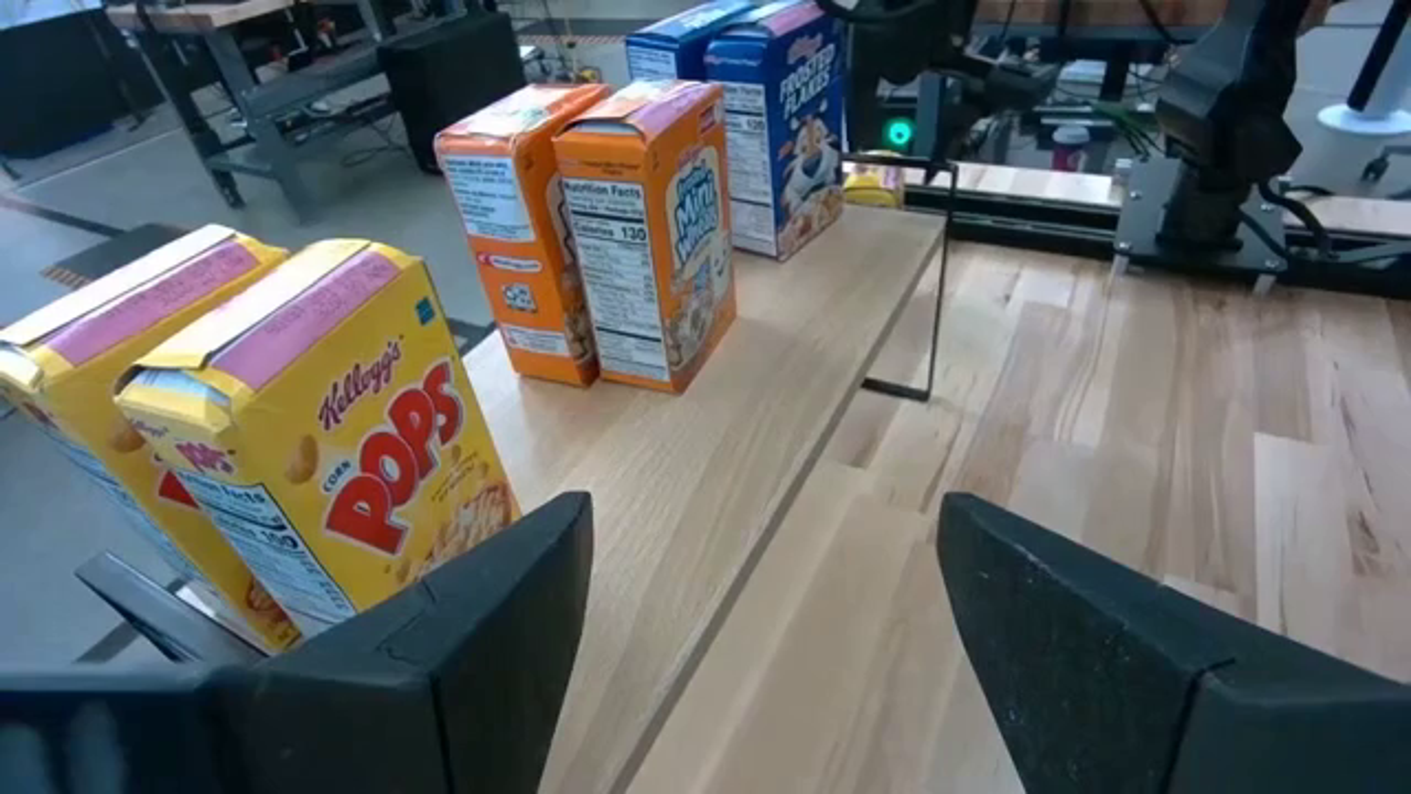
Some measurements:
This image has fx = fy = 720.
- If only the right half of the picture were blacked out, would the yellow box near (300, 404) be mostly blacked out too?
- No.
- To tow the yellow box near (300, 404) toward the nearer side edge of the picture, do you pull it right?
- No.
